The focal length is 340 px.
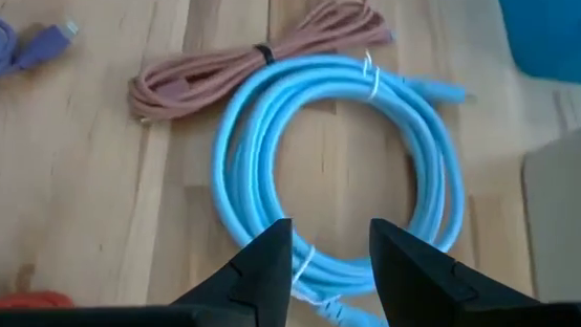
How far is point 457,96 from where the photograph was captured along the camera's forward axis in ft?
0.658

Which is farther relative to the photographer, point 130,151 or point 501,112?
point 501,112

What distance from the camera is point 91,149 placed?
0.514ft

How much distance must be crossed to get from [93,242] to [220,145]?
0.223ft

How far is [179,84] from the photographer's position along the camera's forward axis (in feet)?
0.563

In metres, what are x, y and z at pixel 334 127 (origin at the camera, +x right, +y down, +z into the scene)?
(0.025, -0.020, 0.193)

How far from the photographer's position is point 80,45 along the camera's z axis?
0.170 meters

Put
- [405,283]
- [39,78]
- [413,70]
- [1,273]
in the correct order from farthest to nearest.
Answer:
[413,70] → [39,78] → [1,273] → [405,283]

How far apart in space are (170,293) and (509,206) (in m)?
0.204

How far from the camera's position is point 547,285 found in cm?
18.7

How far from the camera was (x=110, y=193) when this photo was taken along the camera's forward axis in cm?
15.3

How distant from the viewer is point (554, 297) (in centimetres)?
18.2

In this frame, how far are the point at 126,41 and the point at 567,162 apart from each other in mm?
252

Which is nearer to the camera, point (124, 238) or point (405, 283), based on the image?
point (405, 283)

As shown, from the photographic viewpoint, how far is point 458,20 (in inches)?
9.77

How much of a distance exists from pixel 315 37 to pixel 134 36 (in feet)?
0.316

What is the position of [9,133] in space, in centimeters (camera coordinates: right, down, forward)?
(-12.1, -1.3, 15.0)
